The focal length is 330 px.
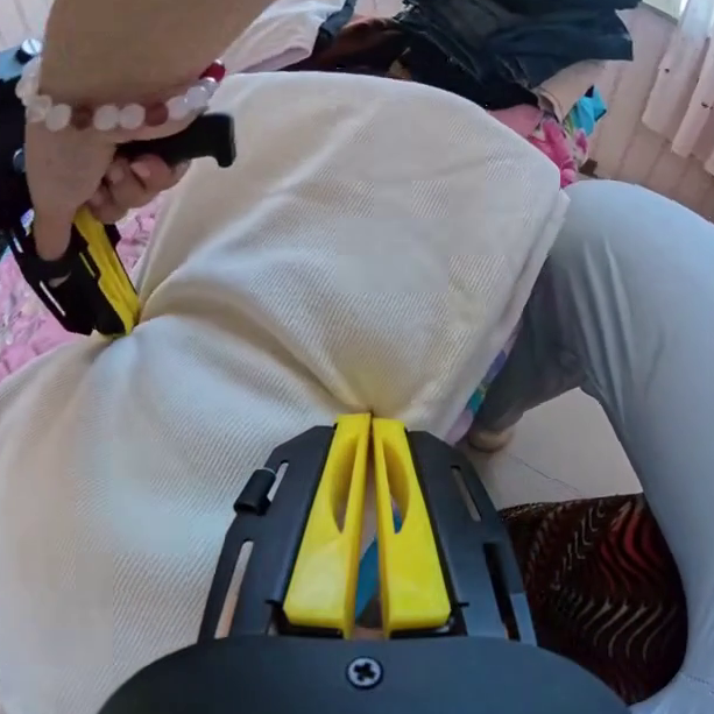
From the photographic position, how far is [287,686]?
0.114ft

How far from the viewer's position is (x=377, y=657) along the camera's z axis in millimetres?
40

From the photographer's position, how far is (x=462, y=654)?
0.127 feet

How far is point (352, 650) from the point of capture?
4.1cm

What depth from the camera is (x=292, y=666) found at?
38 mm

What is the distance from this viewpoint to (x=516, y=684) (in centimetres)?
3.2

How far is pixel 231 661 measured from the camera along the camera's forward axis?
3.8 cm

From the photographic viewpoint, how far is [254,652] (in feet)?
0.132
